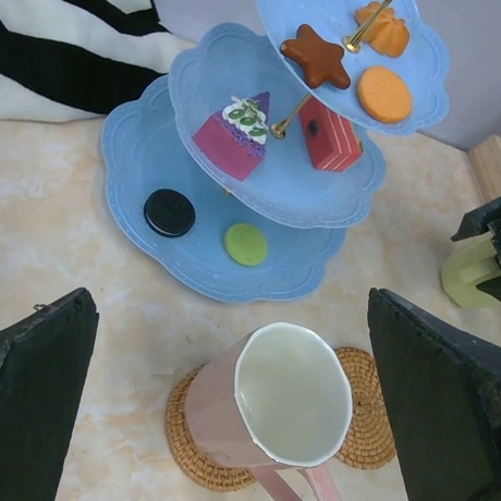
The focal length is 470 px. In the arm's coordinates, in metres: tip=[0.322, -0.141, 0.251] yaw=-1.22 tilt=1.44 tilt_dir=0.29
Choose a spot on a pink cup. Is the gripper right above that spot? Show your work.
Pink cup: at (269, 394)
Where the gripper would land: (89, 427)
Error right in the image ≈ 0.117 m
Error up in the image ≈ 0.023 m
Image right, in the arm's axes = (cos(yaw), sin(yaw)) = (cos(-1.22), sin(-1.22)) = (0.344, -0.939)
Image up, in the arm's axes = (-sin(yaw), cos(yaw)) = (0.939, 0.344)
Move = error right · image right + error up · image up = 0.117 · (0.344, -0.939) + 0.023 · (0.939, 0.344) = (0.062, -0.102) m
Goal = tip + move = (0.322, -0.141) + (0.062, -0.102) = (0.384, -0.243) m
Length of the move = √(0.062² + (-0.102)²) = 0.119 m
Lined up (within 0.02 m)? 0.119 ≥ 0.02, so no
